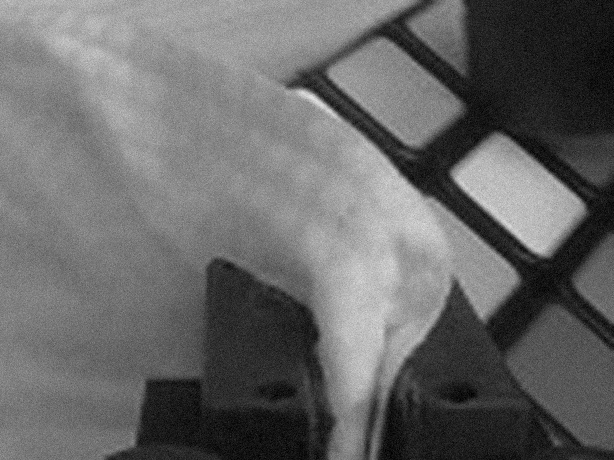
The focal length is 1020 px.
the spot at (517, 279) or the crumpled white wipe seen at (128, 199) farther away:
The spot at (517, 279).
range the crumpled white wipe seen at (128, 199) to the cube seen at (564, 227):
5.6 cm.
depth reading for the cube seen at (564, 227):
12.6 cm.
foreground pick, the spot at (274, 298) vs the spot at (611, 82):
The spot at (274, 298).
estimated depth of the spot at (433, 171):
12.3 cm.
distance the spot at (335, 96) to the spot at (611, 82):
3.2 cm.
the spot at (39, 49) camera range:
9.6 cm.
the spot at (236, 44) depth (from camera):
21.2 cm.
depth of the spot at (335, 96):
12.5 cm.
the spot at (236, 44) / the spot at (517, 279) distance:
10.9 cm.
